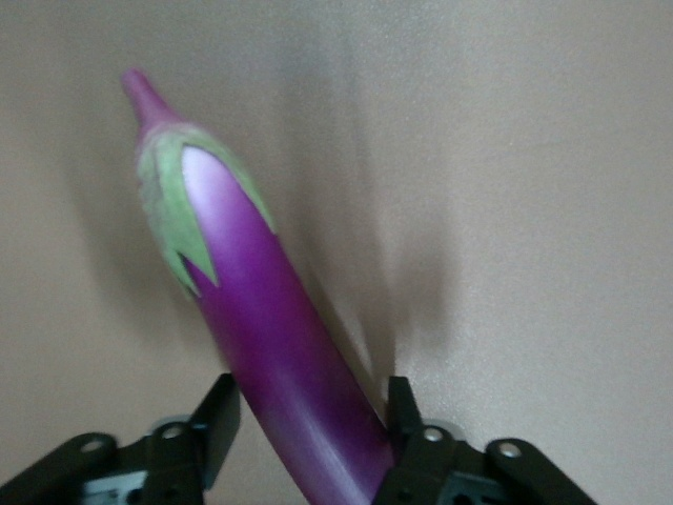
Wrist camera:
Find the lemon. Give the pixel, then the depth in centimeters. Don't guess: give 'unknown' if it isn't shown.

unknown

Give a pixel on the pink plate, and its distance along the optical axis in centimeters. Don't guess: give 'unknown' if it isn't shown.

unknown

Report the depth value at pixel (344,317). I need it in centimeters. A rough figure will do.

16 cm

